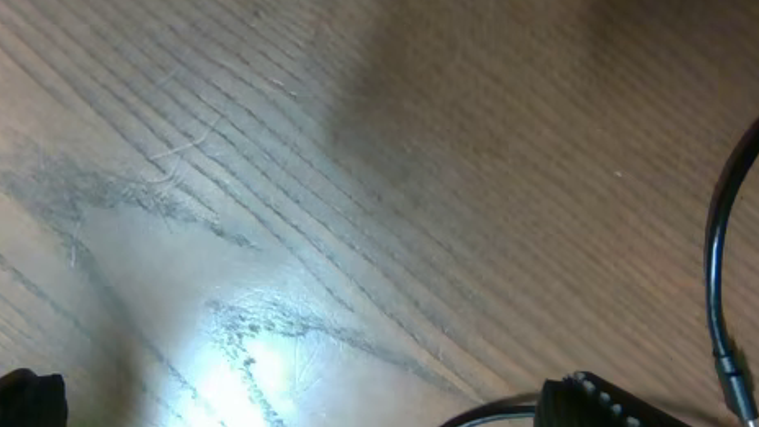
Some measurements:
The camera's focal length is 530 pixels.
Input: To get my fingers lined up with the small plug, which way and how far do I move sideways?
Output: 15.8 centimetres to the right
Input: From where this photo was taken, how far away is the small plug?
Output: 19.1 centimetres
